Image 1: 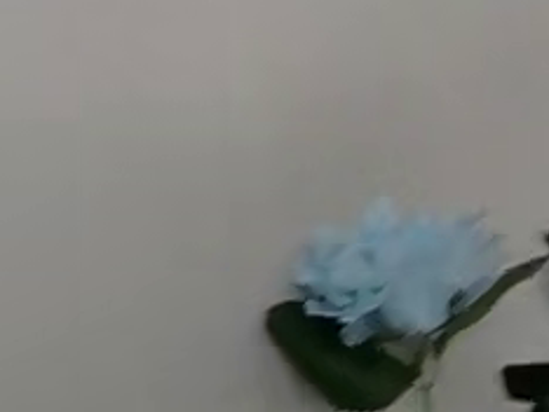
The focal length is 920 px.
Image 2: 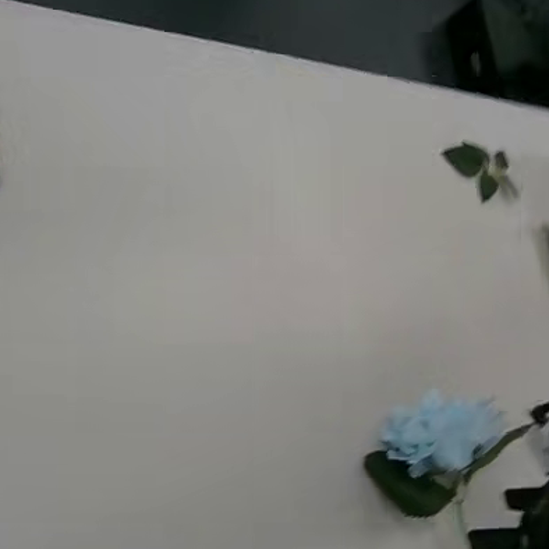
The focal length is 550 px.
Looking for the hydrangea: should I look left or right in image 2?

Right.

